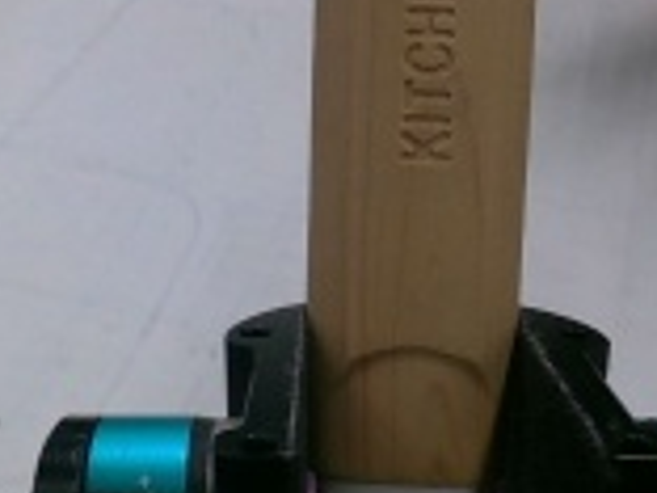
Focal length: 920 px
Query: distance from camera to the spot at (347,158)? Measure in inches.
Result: 3.4 inches
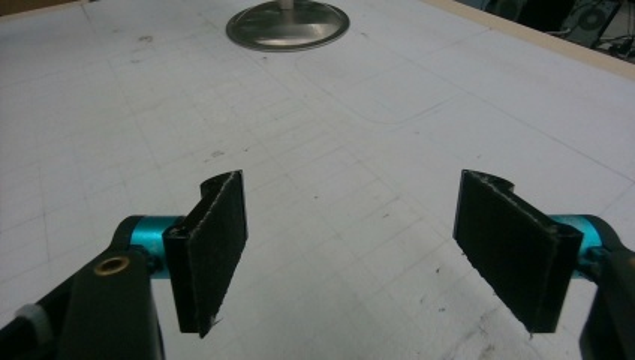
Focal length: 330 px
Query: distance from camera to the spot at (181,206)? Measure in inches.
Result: 8.1 inches
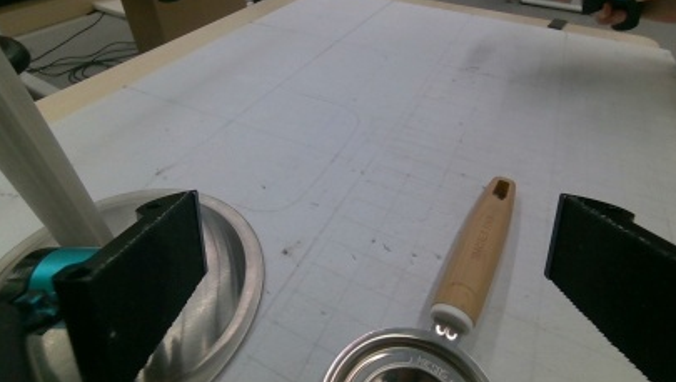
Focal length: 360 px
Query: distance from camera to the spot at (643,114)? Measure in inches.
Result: 13.3 inches
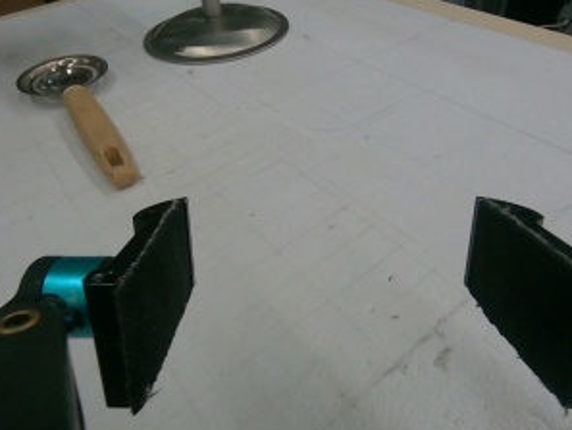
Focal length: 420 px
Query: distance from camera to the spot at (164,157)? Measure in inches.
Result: 11.0 inches
